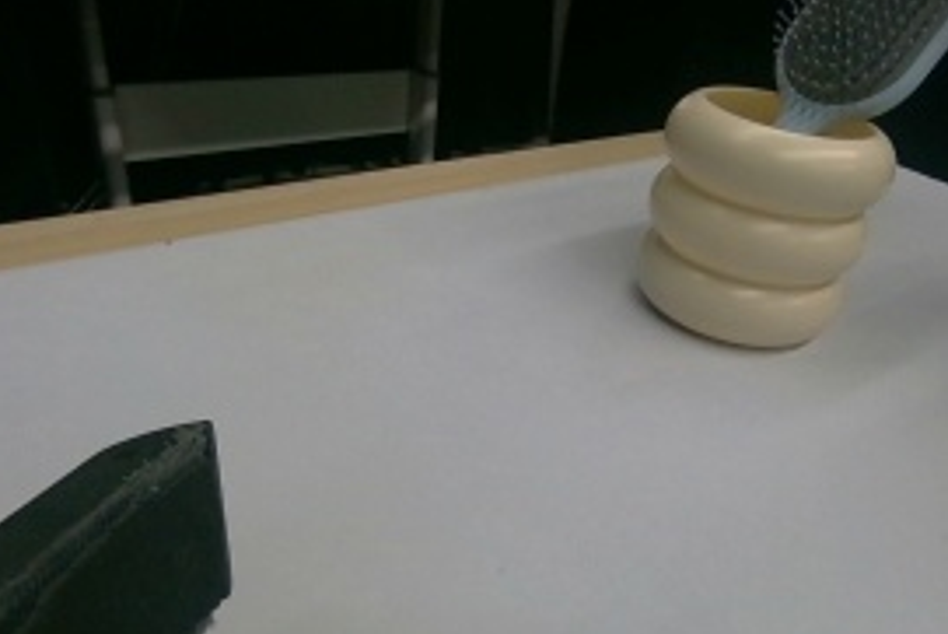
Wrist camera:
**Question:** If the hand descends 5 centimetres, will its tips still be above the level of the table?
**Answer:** yes

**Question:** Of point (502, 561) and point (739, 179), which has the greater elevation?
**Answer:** point (739, 179)

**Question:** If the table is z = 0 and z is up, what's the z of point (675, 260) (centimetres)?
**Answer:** around 3.3 centimetres

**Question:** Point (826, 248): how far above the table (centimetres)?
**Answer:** around 5.7 centimetres

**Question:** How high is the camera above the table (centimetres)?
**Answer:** around 17.9 centimetres

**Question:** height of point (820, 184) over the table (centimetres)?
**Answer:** around 8.4 centimetres

